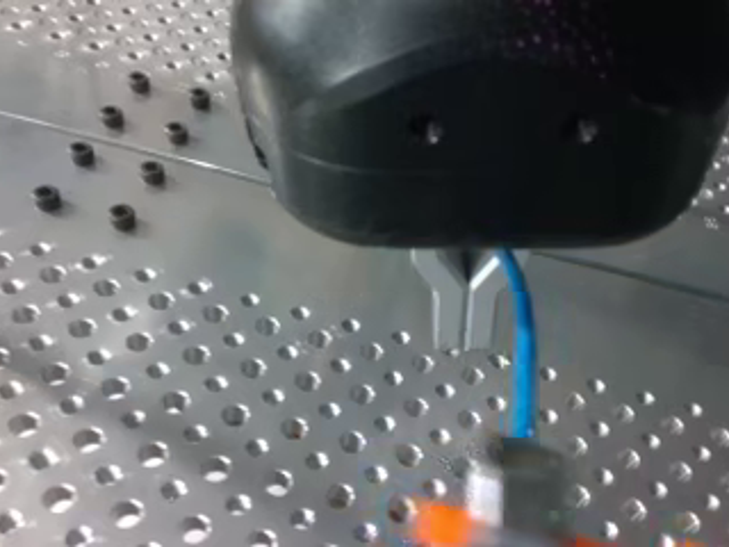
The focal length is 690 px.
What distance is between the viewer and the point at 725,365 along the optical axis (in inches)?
11.34

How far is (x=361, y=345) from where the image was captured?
0.265 m

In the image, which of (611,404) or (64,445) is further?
(611,404)

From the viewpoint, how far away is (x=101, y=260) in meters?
0.272

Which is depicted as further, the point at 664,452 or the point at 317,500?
the point at 664,452

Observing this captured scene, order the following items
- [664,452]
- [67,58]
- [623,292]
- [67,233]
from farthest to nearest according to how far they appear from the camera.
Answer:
[67,58]
[623,292]
[67,233]
[664,452]

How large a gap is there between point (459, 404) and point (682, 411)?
9.3 cm

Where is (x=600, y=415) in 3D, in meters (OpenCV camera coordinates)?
(0.091, 0.055, 0.261)

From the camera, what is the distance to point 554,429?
25.4cm

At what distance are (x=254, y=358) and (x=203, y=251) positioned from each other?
56 millimetres

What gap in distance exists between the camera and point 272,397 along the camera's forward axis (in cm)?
24.6

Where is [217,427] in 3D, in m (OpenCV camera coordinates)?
(-0.048, 0.051, 0.231)

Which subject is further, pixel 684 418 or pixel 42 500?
pixel 684 418

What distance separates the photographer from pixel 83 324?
0.252 meters

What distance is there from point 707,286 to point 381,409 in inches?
7.09

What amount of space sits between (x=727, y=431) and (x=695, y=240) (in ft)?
0.382

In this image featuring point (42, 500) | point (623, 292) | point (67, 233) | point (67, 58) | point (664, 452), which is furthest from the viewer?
point (67, 58)

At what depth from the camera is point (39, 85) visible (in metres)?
0.340

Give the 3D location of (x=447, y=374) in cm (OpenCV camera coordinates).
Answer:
(3.2, 3.9, 26.2)

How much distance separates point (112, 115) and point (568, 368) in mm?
231

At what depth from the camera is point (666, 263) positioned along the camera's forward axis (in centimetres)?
32.9

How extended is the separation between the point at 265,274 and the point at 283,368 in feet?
0.151

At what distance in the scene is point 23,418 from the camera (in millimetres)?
222
